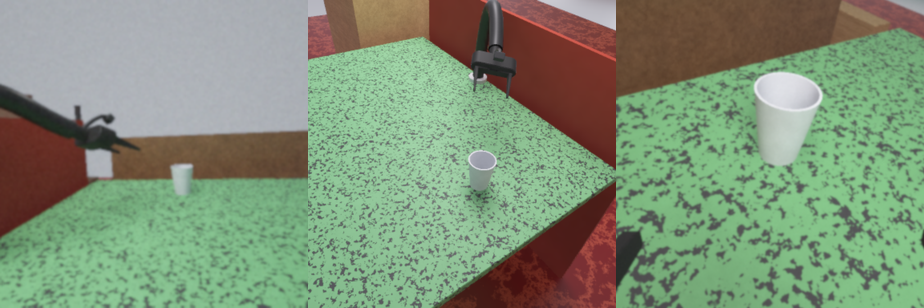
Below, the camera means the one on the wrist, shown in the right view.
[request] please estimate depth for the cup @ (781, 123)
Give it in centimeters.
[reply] It's 32.1 centimeters away.
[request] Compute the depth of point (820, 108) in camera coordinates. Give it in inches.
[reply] 19.6 inches.
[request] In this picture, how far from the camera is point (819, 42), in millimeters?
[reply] The depth is 1090 millimeters.
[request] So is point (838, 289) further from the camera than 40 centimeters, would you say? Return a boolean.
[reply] False
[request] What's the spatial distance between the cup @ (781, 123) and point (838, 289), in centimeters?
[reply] Estimated: 18.8 centimeters.
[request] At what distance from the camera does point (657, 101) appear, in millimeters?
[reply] About 463 millimeters.
